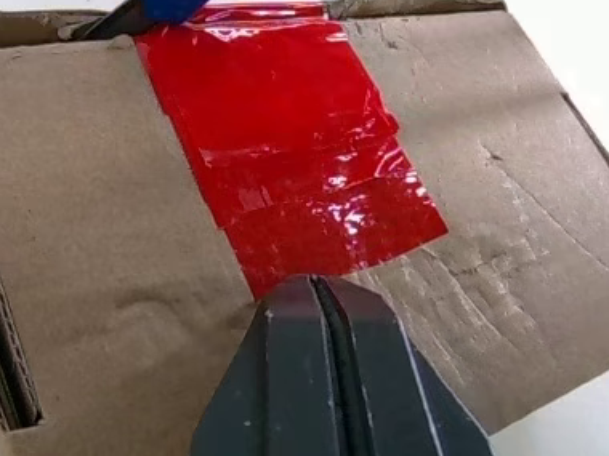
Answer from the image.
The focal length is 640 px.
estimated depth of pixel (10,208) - 0.093 m
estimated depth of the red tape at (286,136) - 0.121 m
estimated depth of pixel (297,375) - 0.074 m
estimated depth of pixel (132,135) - 0.108 m
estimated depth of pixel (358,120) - 0.130 m
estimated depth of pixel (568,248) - 0.133 m
